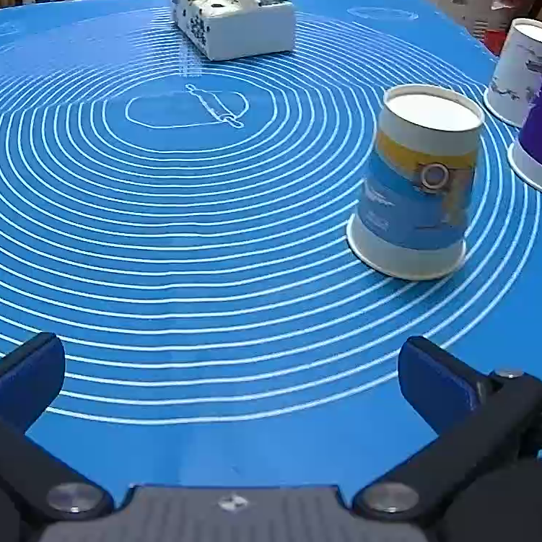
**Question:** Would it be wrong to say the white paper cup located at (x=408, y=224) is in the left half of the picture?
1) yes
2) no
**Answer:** 1

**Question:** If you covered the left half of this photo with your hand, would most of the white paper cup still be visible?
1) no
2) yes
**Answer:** 2

